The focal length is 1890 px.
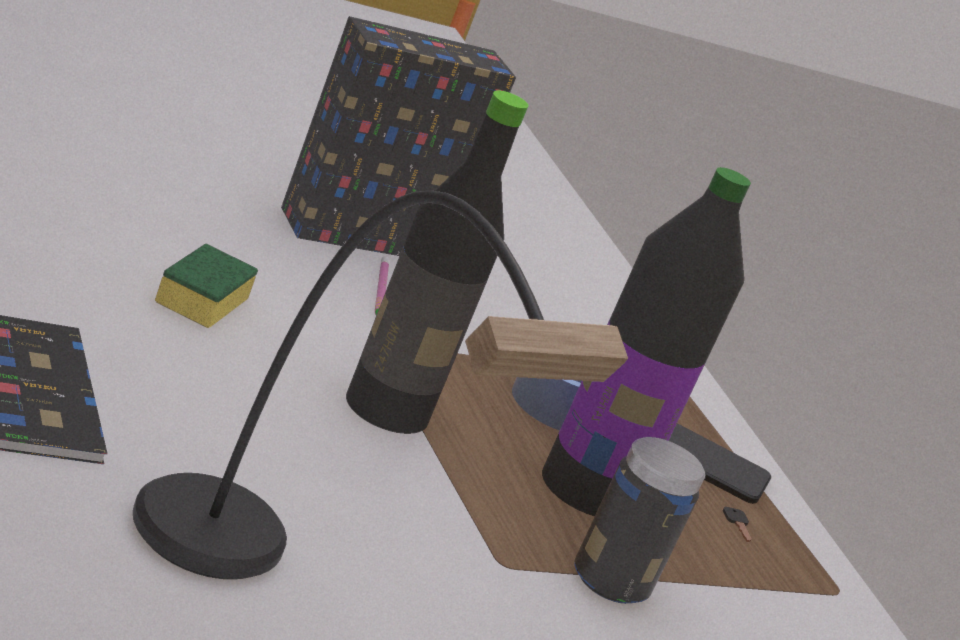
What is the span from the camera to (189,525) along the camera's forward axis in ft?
4.418

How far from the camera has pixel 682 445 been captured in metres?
1.766

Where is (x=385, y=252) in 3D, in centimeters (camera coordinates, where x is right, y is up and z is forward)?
(-9.6, 6.9, 192.4)

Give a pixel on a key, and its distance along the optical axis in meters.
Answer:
[738,520], 1.687 meters

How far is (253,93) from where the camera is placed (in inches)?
86.02

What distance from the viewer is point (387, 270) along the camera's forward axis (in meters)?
1.873

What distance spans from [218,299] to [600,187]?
3.517 meters

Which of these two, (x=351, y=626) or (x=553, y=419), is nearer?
(x=351, y=626)

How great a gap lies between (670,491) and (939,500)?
9.263ft

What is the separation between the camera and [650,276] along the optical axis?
152.7cm

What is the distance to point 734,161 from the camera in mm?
5730

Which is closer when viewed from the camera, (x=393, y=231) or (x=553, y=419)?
(x=553, y=419)

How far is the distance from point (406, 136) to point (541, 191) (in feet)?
1.356

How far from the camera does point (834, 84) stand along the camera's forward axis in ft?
22.962

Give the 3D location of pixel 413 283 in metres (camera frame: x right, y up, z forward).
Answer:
(-0.055, 0.030, 1.553)

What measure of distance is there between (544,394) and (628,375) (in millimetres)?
175

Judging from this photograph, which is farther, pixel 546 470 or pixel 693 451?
pixel 693 451

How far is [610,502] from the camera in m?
1.475

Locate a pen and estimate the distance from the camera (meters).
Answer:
[382,282], 1.843 meters
